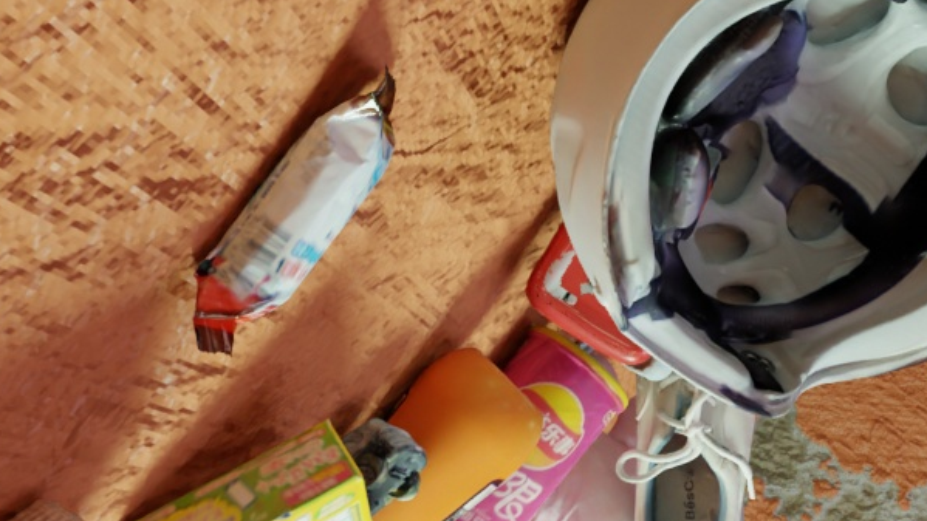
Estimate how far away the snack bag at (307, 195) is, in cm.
44.5
